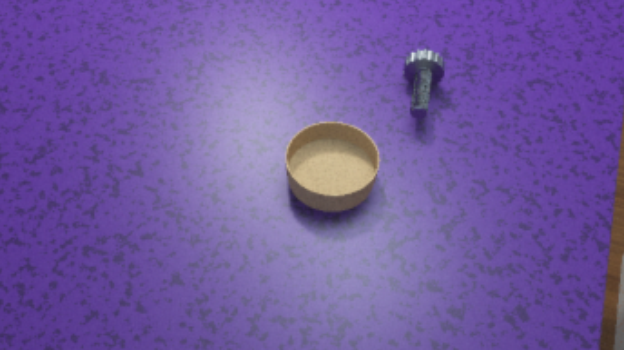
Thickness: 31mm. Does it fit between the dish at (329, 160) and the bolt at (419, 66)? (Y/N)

Y

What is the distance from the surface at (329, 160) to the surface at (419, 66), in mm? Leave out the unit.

163

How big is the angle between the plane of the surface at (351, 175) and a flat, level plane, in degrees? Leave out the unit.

0

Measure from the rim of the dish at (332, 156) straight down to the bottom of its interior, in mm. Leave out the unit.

25

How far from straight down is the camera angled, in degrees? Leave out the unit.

37

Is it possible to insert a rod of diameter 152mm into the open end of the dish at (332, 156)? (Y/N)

N

